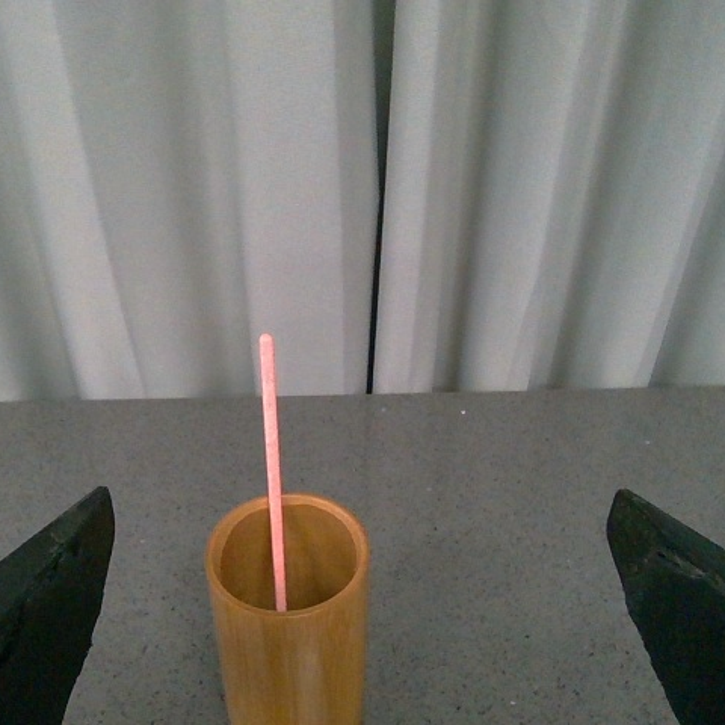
How far away along the pointing direction is the cup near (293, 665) from the gripper fingertips? Tell me briefly.
9.4 centimeters ahead.
What lateral and vertical jog brings the TCP onto the line toward the cup? Answer in a sentence.
You'd go 1.1 centimeters to the left and 18.5 centimeters down.
